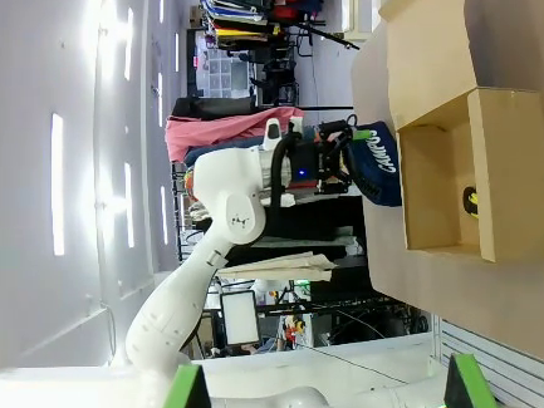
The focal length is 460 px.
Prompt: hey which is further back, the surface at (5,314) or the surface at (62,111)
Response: Probably the surface at (62,111).

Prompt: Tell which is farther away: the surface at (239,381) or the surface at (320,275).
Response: I think the surface at (320,275).

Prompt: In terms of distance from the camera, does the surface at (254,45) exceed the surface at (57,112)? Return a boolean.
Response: true

